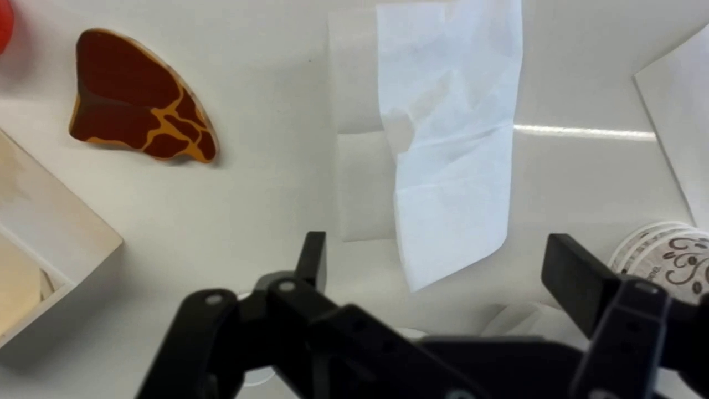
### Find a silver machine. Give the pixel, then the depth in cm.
silver machine not found

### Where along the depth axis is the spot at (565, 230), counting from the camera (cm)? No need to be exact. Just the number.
31

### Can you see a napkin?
yep

